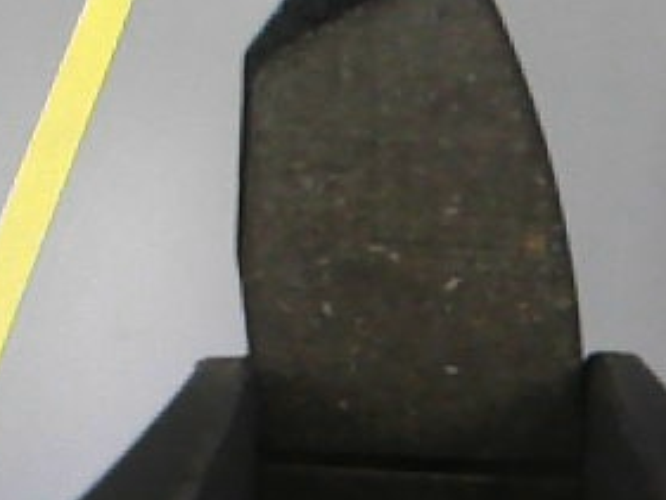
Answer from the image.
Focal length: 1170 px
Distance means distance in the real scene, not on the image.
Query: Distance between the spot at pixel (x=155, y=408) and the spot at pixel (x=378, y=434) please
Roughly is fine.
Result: Just about 106 cm.
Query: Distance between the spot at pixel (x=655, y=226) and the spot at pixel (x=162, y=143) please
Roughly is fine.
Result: Just about 53 cm.
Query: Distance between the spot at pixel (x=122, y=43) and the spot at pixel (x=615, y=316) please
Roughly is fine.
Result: Just about 64 cm.
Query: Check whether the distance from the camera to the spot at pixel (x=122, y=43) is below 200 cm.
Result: yes
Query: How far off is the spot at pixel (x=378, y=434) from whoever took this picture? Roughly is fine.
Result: I'd say 12 cm.
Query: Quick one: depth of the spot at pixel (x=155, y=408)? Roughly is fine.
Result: Around 115 cm.
